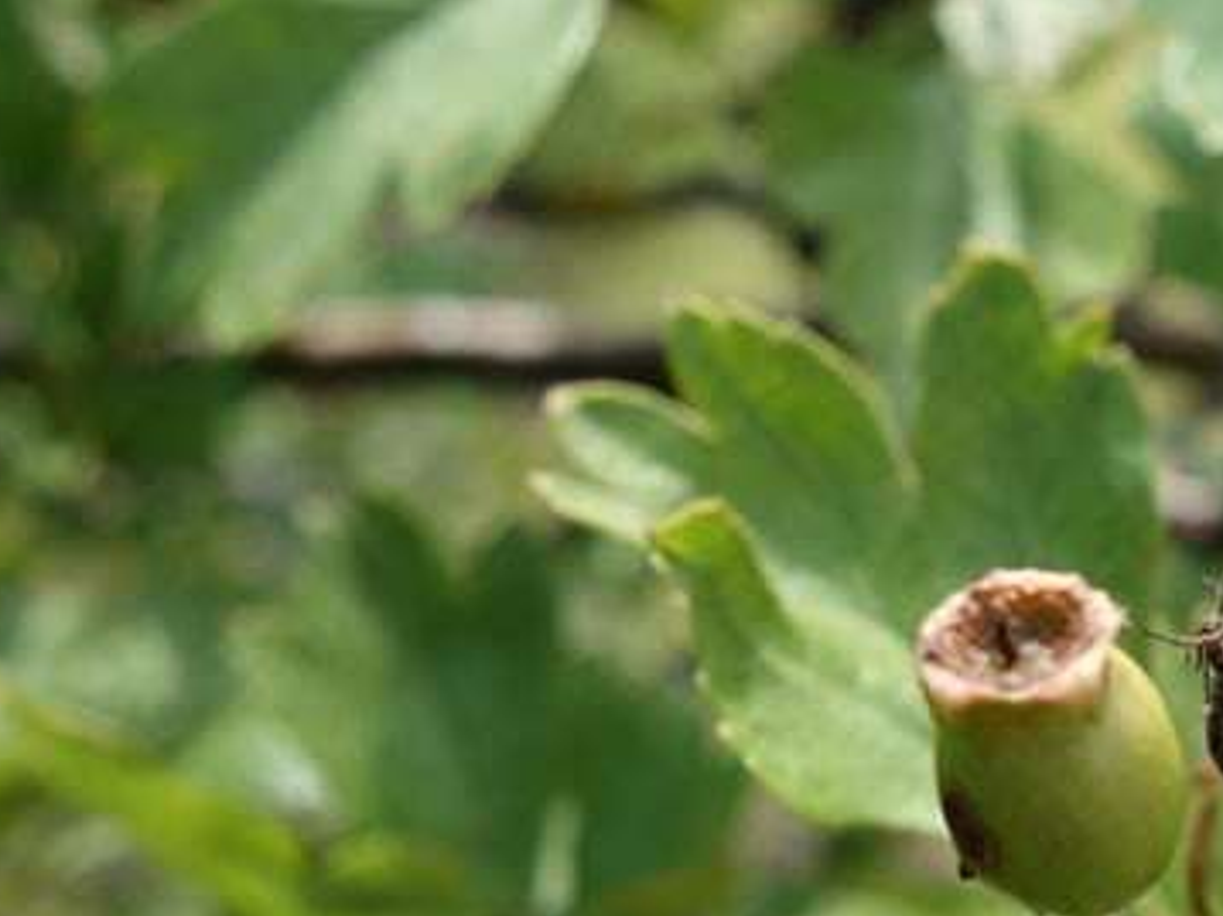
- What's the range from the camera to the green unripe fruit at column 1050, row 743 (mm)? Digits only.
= 107
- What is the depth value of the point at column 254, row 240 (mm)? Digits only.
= 167
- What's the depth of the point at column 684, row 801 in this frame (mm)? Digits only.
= 170
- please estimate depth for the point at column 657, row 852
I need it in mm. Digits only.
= 170
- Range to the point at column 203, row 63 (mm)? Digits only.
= 168
